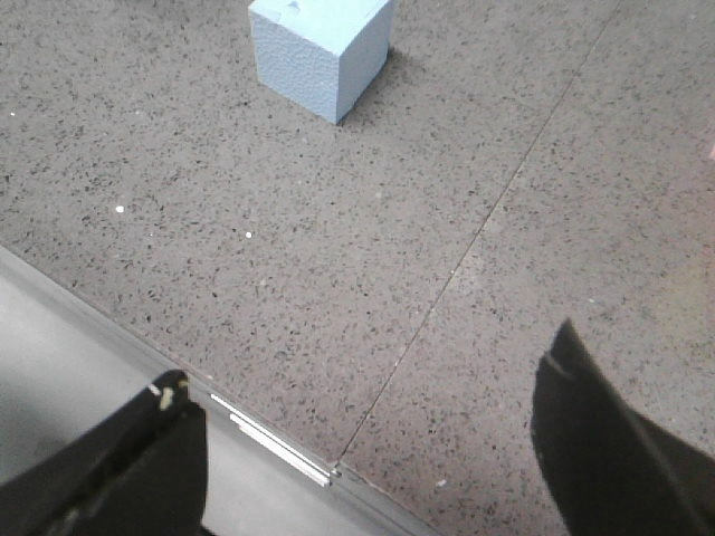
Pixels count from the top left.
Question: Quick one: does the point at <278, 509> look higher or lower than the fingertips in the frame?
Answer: lower

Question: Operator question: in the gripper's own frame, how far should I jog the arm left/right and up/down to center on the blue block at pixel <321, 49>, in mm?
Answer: left 22 mm, then up 70 mm

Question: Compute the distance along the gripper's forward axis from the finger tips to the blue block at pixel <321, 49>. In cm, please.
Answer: 21.6 cm

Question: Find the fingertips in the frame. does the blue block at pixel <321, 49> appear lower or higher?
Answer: higher

